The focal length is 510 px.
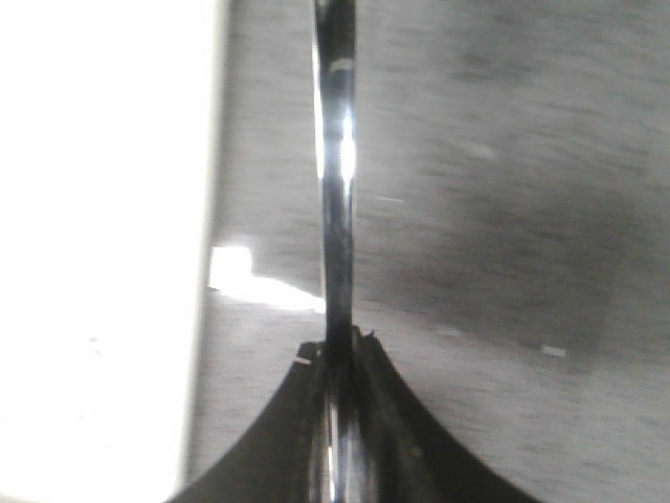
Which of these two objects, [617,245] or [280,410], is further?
[617,245]

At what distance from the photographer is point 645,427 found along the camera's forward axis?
197 mm

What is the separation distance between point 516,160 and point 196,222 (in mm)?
121

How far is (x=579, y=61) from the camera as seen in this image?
0.182m

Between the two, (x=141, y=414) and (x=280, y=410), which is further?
(x=141, y=414)

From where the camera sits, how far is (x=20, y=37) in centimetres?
19.2

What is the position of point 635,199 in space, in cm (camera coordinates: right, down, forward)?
(10.9, -1.4, 18.7)

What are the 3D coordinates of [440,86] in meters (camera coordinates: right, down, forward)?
(0.039, -0.055, 0.186)

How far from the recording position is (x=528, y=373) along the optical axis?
0.198 m

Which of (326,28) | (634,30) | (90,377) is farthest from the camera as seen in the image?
(90,377)

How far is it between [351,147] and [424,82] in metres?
0.120

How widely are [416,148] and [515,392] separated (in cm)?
10.1

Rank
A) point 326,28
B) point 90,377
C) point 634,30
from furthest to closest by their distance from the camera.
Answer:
point 90,377 > point 634,30 > point 326,28

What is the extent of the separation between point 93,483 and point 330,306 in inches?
6.90

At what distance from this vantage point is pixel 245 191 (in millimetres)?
195

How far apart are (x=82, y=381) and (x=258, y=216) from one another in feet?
0.322

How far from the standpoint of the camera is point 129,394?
20.8 centimetres

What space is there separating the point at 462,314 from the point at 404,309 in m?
0.022

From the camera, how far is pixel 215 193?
0.642 ft

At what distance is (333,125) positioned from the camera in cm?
7.6

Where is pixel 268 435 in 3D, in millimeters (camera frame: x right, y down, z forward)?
(-9, 29, 77)

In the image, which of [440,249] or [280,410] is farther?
[440,249]

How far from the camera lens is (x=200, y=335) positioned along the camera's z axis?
20.4 cm
